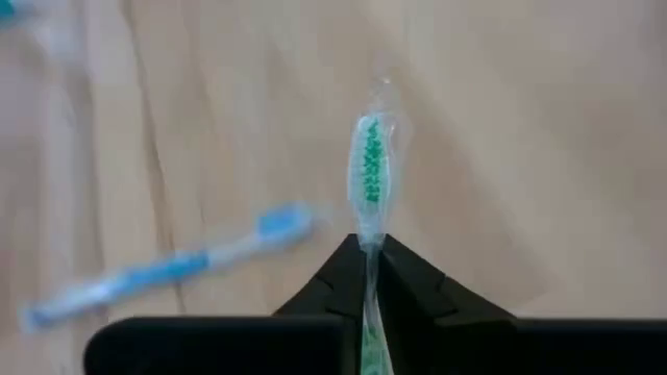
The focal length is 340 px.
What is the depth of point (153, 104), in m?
0.25
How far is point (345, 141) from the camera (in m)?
0.21
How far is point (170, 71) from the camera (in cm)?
26.5
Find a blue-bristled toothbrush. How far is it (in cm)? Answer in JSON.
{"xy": [283, 227], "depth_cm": 19.7}
